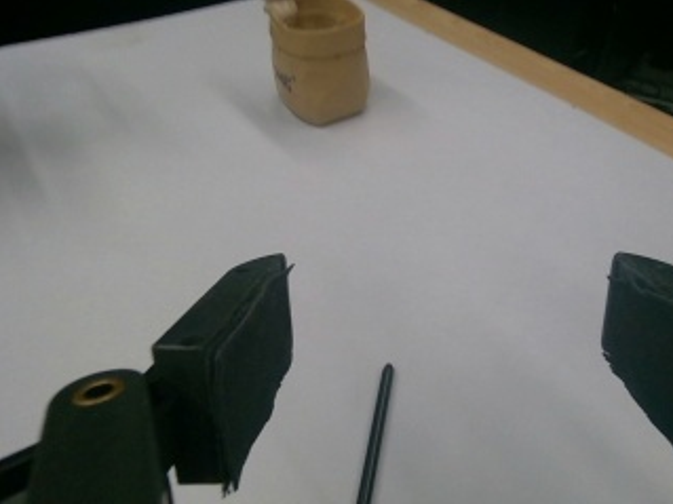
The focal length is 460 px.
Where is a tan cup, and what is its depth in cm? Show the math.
Pixel: (321, 64)
Edges: (273, 64), (365, 57)
Size in the image = √((365 - 273)² + (64 - 57)²) = 92 px
True size ≈ 7.2 cm
Depth = focal length · true size / size in the image = 460 · 7.2 / 92 = 36.0 cm
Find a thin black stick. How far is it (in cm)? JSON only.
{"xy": [368, 483], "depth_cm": 19.0}
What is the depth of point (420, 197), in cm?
32.0
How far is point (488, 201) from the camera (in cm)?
31.9
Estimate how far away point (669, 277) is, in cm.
8.2
